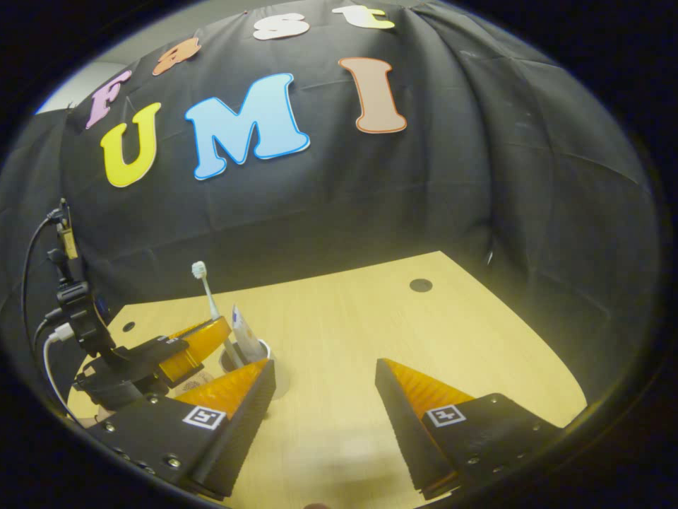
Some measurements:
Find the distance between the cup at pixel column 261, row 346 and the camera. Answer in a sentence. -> As far as I can tell, the cup at pixel column 261, row 346 is 0.260 meters from the camera.
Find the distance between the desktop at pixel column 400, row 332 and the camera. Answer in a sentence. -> As far as I can tell, the desktop at pixel column 400, row 332 is 0.355 meters from the camera.
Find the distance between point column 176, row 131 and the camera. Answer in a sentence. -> As far as I can tell, point column 176, row 131 is 0.444 meters from the camera.
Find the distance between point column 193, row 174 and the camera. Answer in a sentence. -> As far as I can tell, point column 193, row 174 is 0.509 meters from the camera.
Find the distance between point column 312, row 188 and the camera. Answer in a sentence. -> As far as I can tell, point column 312, row 188 is 0.563 meters from the camera.
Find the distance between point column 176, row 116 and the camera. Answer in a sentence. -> As far as I can tell, point column 176, row 116 is 0.424 meters from the camera.
